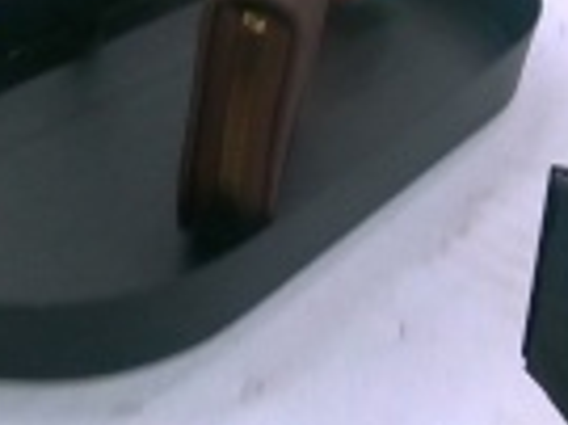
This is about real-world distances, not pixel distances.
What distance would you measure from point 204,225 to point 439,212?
79mm

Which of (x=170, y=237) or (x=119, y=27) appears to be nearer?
(x=170, y=237)

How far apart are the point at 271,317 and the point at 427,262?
0.178 ft

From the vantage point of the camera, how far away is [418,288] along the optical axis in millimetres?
275

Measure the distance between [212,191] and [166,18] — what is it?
5.85 inches

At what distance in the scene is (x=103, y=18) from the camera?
1.207 feet

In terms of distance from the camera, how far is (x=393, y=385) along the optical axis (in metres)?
0.246

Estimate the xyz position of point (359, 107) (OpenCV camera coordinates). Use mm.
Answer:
(26, -39, 343)

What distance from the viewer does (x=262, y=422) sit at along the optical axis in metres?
0.231

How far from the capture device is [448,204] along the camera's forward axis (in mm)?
306

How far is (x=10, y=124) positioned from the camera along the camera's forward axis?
0.313 metres

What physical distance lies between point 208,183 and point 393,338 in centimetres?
6.7

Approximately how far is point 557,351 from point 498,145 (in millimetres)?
230

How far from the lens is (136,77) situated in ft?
1.129

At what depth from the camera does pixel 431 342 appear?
259mm

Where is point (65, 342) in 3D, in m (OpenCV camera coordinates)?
(-0.055, 0.033, 0.223)

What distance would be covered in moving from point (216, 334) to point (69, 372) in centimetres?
4.2

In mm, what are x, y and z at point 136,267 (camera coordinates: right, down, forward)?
(-44, 16, 267)

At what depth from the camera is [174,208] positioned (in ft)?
0.948
